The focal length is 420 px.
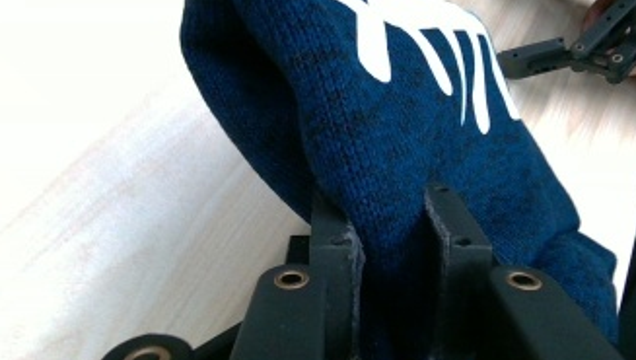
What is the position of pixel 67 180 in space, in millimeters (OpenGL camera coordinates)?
(-115, 0, -200)

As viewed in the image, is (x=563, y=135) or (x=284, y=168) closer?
(x=284, y=168)

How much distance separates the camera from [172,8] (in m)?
0.25

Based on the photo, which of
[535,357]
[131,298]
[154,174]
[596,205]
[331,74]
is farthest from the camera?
[596,205]

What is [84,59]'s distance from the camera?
0.737 ft

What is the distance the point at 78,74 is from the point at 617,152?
13.45 inches

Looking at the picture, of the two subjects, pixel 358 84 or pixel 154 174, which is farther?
pixel 154 174

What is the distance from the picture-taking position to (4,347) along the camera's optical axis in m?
0.17

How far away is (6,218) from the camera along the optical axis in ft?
0.62

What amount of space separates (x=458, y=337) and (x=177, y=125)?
0.18 meters

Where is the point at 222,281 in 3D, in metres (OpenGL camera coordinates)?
(-0.044, -0.047, -0.199)

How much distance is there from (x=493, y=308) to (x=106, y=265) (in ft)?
0.57

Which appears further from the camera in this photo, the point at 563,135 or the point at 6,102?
the point at 563,135

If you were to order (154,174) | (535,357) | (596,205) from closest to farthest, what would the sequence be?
(535,357)
(154,174)
(596,205)

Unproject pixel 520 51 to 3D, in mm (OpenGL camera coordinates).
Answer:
(129, 82, -262)

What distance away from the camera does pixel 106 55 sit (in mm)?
228

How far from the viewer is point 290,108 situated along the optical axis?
108 mm

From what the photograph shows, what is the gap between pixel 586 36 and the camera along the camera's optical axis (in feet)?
0.80

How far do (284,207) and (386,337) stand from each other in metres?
0.13

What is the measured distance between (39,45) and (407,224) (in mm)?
221

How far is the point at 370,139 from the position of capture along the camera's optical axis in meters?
0.09

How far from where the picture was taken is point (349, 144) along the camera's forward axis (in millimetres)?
86
